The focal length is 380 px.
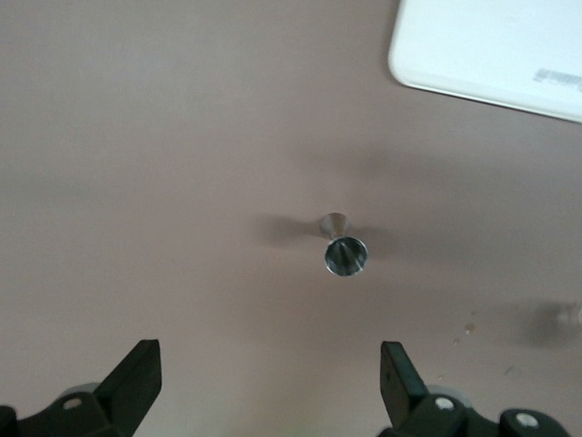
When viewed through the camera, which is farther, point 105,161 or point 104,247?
point 104,247

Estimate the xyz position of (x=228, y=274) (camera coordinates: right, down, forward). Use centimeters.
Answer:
(-8.9, 7.9, 53.5)

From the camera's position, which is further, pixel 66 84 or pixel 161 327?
pixel 161 327

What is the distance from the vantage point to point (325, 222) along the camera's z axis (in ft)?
1.695

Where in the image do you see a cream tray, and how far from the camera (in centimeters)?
(446, 63), 46.0 centimeters

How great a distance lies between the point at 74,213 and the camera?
1.661ft

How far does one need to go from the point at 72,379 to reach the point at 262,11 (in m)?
0.598

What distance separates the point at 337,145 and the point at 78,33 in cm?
34.1

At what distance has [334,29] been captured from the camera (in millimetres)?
450

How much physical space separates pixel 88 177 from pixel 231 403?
404 mm

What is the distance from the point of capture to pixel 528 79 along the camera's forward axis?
0.466 metres

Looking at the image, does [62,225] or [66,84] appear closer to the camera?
[66,84]

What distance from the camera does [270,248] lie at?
526mm

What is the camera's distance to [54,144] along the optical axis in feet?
1.578

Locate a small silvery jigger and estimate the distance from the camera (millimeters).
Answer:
(344, 248), 409 millimeters

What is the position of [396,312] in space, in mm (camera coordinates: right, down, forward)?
(158, 141, 557)

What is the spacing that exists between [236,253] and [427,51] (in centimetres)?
35.9

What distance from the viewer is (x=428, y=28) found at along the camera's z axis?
44.9 centimetres

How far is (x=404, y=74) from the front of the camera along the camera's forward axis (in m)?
0.461
